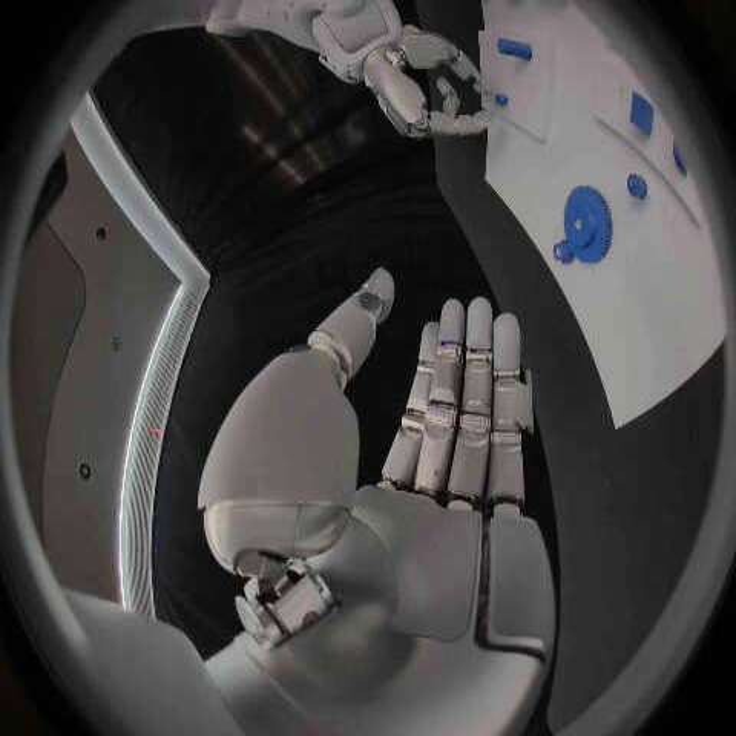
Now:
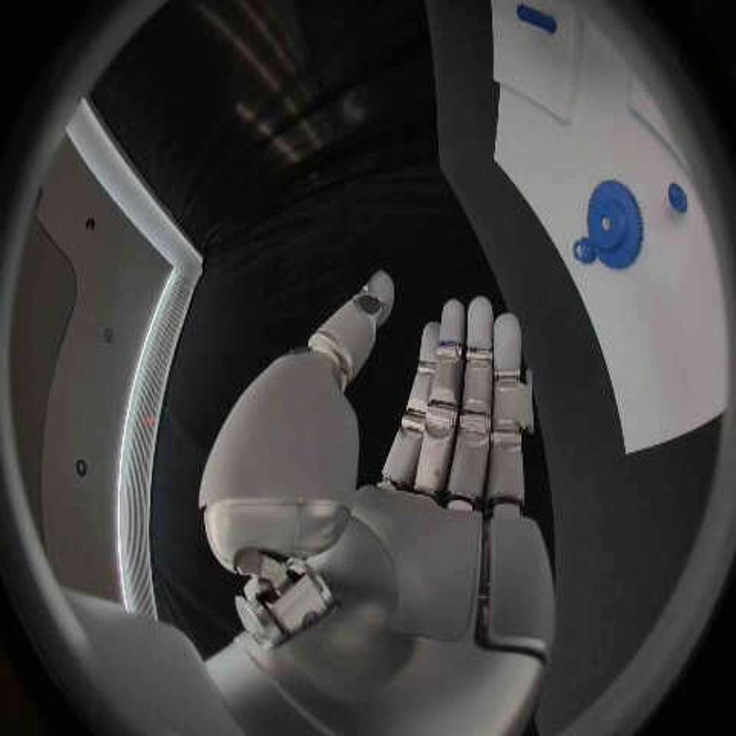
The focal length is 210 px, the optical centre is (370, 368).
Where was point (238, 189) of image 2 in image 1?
[245, 208]
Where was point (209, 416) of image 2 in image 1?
[215, 427]
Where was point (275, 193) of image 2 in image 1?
[281, 214]
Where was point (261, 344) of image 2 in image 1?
[267, 357]
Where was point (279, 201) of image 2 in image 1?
[285, 221]
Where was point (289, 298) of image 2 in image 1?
[294, 313]
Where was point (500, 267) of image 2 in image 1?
[493, 277]
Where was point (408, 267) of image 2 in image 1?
[409, 283]
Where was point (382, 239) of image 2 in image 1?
[384, 257]
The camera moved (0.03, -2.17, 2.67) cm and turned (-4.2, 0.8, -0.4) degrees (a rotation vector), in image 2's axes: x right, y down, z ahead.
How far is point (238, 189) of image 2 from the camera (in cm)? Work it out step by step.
Match in image 1: (245, 208)
Lens distortion: too large to triangulate
Depth by eye ~ 91.4 cm
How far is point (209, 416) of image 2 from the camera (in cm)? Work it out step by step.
Match in image 1: (215, 427)
Lens distortion: too large to triangulate
Depth by eye ~ 79.5 cm
